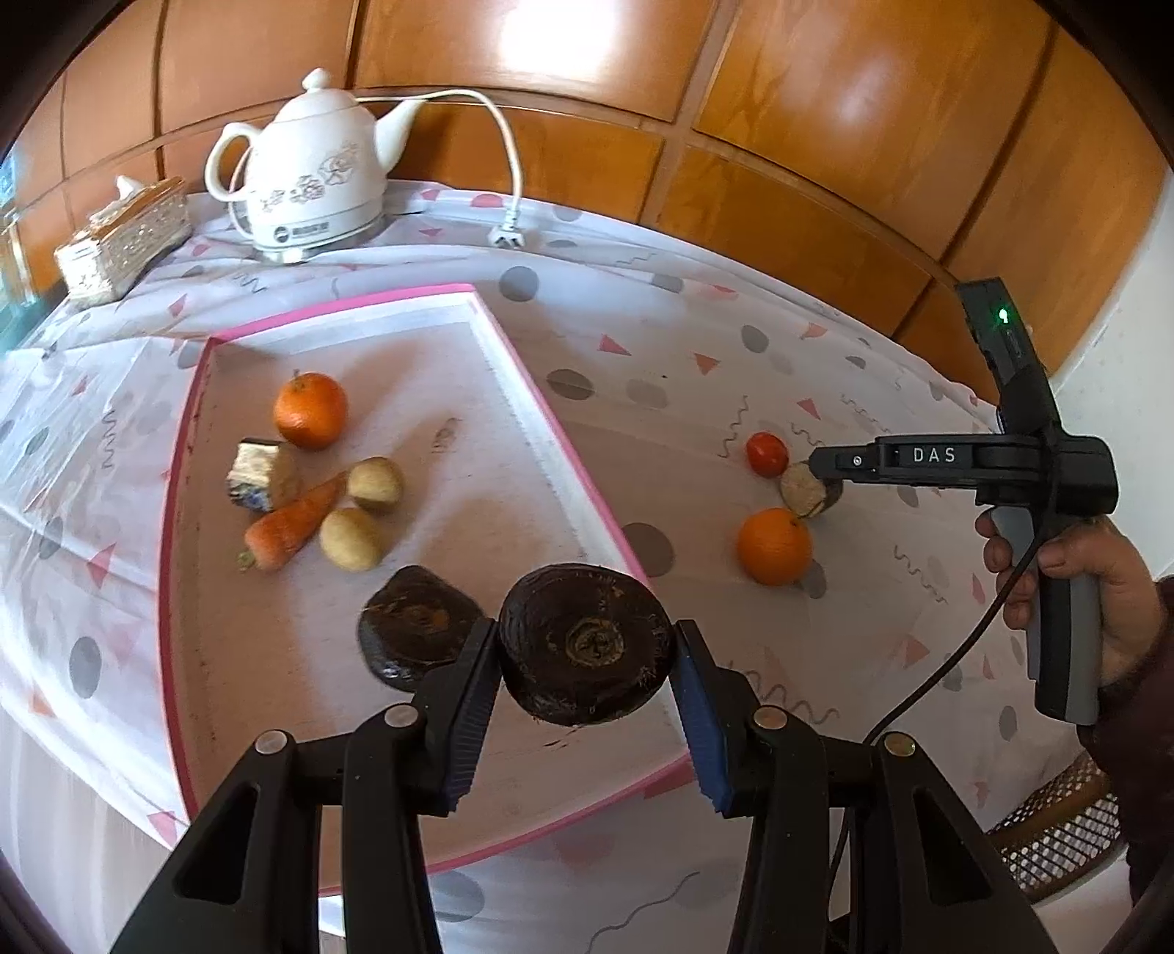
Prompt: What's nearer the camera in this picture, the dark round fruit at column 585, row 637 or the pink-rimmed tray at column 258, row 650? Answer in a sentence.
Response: Checking the dark round fruit at column 585, row 637 against the pink-rimmed tray at column 258, row 650, the one with less depth is the dark round fruit.

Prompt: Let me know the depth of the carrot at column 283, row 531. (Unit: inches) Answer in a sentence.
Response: Measured from the camera, the carrot at column 283, row 531 is 6.2 inches away.

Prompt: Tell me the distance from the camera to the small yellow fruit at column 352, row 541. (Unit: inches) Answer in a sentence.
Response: The small yellow fruit at column 352, row 541 lies at roughly 6.3 inches from the camera.

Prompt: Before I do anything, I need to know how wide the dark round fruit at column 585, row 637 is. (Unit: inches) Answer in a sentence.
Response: The true width of the dark round fruit at column 585, row 637 is 1.6 inches.

